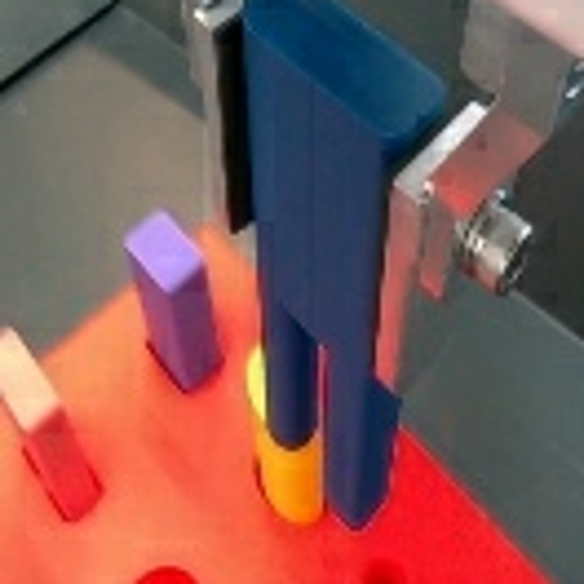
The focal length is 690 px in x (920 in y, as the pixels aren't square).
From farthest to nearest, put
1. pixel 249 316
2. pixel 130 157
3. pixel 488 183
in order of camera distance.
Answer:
1. pixel 130 157
2. pixel 249 316
3. pixel 488 183

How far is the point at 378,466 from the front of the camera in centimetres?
17.7

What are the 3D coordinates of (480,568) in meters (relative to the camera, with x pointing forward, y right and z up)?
(0.264, 0.074, -0.082)

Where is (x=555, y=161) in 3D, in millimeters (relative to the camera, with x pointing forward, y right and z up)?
(365, 137, 50)

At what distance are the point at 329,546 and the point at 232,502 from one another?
0.143ft

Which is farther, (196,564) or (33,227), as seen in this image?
(33,227)

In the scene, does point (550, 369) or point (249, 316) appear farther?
point (550, 369)

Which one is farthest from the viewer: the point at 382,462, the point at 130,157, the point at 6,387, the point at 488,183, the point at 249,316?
the point at 130,157

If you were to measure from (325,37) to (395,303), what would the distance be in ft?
0.122

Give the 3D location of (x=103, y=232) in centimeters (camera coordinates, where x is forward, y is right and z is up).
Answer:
(44.7, -12.0, 2.8)

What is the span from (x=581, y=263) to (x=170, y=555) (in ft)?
0.795

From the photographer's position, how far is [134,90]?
0.523m

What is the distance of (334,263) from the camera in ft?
0.452

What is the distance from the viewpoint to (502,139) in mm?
108

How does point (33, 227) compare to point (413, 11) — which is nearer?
point (413, 11)

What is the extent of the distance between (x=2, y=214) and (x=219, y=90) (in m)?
0.370

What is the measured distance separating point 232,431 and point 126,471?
48mm

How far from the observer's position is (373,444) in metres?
0.169

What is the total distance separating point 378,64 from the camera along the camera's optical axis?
0.396 ft

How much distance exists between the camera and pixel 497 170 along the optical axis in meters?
0.109

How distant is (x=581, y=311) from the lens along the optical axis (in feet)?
1.234

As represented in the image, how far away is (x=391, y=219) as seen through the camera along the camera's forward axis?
4.68 inches
